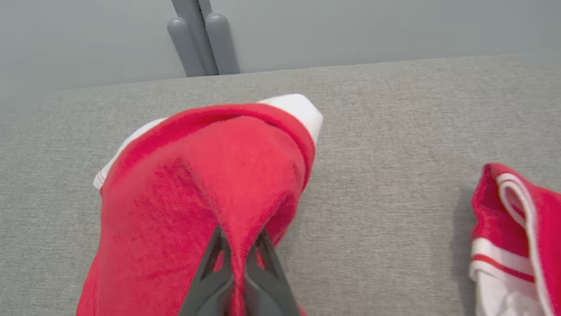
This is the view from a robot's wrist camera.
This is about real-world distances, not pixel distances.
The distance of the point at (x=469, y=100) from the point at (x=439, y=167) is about 2.7 inches.
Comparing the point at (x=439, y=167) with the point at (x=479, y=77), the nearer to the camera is the point at (x=439, y=167).
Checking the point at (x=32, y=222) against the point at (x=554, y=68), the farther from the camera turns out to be the point at (x=554, y=68).
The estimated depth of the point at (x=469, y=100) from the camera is 9.9 inches.
